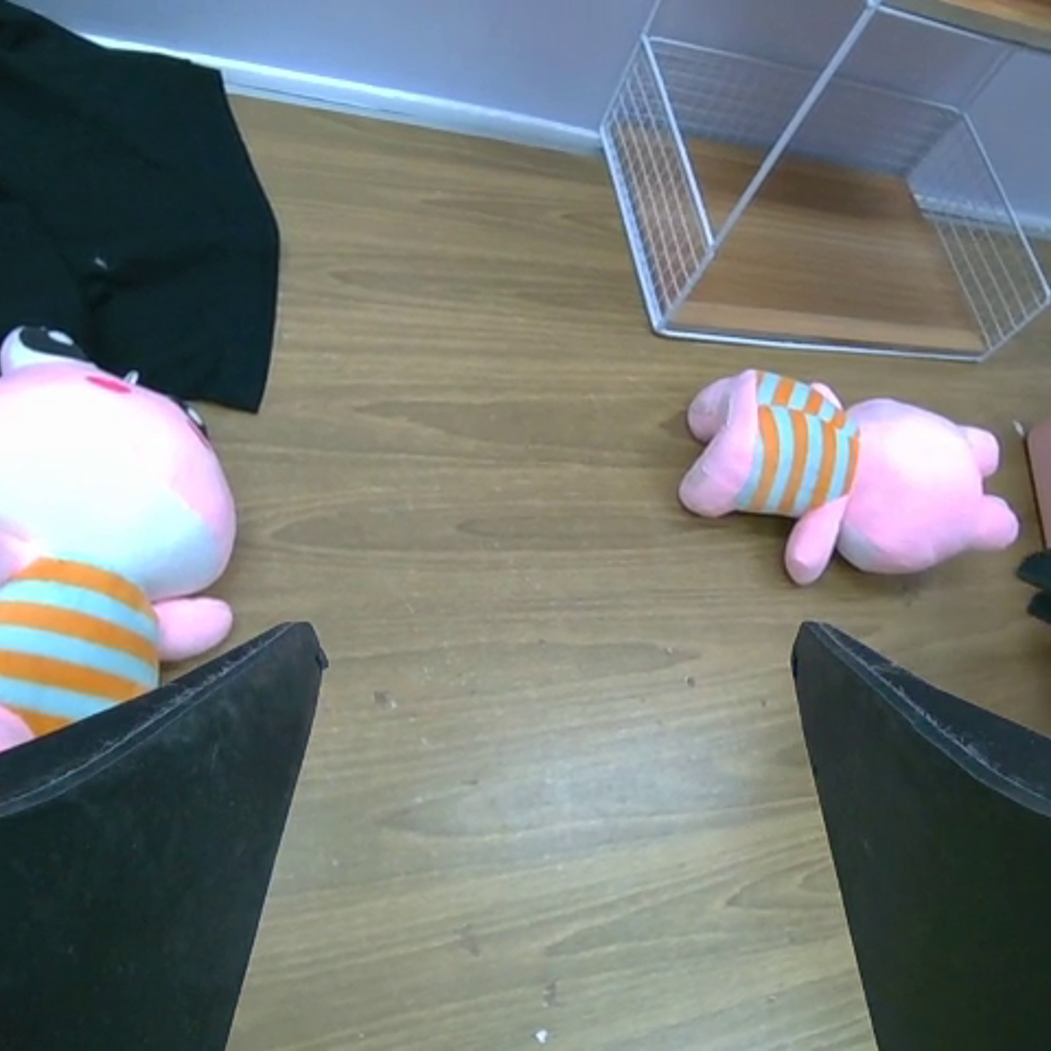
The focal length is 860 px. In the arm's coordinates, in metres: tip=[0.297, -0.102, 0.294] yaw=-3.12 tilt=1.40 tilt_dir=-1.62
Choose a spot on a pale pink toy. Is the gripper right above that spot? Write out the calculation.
Pale pink toy: pixel (881, 480)
Where the gripper would land: (352, 865)
Gap right in the image ≈ 0.264 m
Gap up in the image ≈ 0.213 m
Image right, in the arm's axes = (cos(yaw), sin(yaw)) = (cos(-3.12), sin(-3.12)) = (-1.000, -0.022)
Image up, in the arm's axes = (-sin(yaw), cos(yaw)) = (0.022, -1.000)
Move = gap right · image right + gap up · image up = 0.264 · (-1.000, -0.022) + 0.213 · (0.022, -1.000) = (-0.259, -0.219) m
Goal = tip + move = (0.297, -0.102) + (-0.259, -0.219) = (0.038, -0.321) m
Length of the move = √((-0.259)² + (-0.219)²) = 0.339 m
Lined up (within 0.02 m)? 0.339 ≥ 0.02, so no
